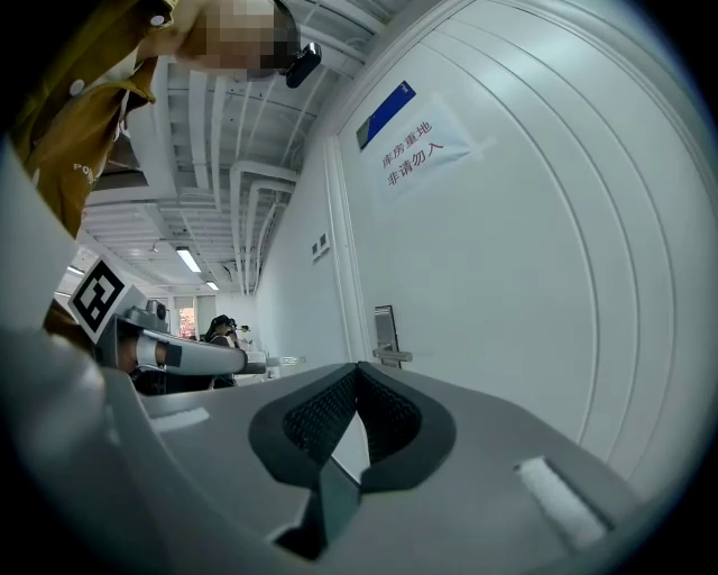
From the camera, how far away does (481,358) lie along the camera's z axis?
0.275m

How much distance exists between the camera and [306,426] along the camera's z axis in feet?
0.201

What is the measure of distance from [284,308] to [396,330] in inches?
53.48

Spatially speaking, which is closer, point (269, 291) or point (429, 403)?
point (429, 403)

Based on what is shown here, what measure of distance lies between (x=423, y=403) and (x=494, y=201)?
13.86 inches

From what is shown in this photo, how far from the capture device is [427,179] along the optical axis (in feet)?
1.160

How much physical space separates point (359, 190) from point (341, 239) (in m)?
0.197

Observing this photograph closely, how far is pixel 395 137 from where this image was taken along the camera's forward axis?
0.414 metres

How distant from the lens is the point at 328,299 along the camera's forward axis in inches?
30.99

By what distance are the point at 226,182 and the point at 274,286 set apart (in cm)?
124.6

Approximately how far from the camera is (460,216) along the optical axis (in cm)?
30.4

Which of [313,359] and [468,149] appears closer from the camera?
[468,149]

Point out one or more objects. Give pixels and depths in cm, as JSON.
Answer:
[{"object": "lock plate", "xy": [386, 331], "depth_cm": 48.4}]

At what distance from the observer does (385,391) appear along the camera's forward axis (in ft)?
0.256

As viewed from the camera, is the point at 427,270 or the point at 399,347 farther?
the point at 399,347

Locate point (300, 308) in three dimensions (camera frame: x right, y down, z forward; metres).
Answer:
(-0.419, 0.164, 1.133)

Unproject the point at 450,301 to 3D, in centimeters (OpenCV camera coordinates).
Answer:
(19.1, 3.6, 33.5)

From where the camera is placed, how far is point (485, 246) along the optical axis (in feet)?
0.890
